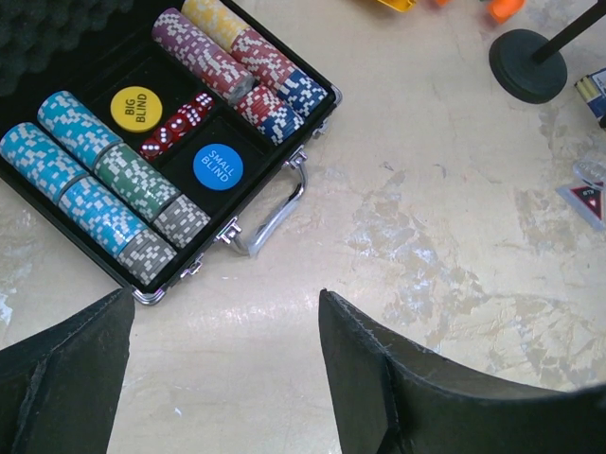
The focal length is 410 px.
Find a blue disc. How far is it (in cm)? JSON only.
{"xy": [217, 161], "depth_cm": 40.7}
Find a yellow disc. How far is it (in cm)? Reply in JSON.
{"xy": [136, 109], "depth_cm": 40.5}
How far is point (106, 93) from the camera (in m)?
0.408
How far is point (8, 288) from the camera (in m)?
0.349
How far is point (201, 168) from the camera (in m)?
0.402
